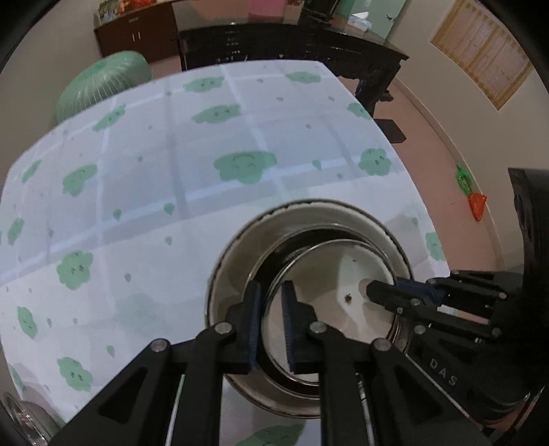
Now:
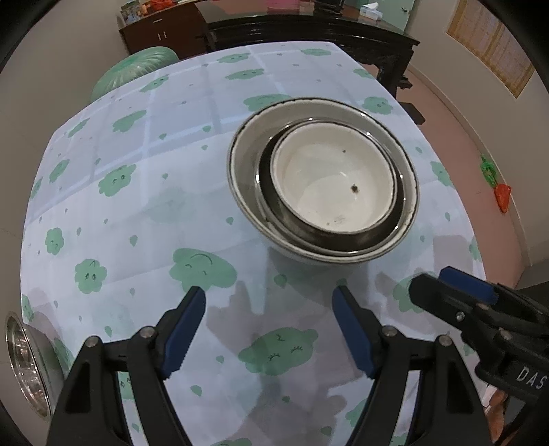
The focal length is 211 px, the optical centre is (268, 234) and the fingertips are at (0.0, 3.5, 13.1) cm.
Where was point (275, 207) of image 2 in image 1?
[265, 371]
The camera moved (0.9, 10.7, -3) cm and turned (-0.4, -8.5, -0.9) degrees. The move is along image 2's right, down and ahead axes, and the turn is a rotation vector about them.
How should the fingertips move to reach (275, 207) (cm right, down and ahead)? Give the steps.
Same point in image 1: (265, 371)
Lens distortion: too large to triangulate
Estimated depth ≈ 14.4 cm
Right of the camera = (x − centre x) × depth / focal length = (275 − 268) × 14.4 / 211 = 0.5 cm
Down from the camera = (y − centre y) × depth / focal length = (207 − 234) × 14.4 / 211 = -1.8 cm
Offset = (right, down, depth) − fingertips = (0.5, -1.8, 14.4) − (0.0, 3.5, 13.1) = (0.5, -5.3, 1.3) cm
Would the fingertips close on that exact spot? no
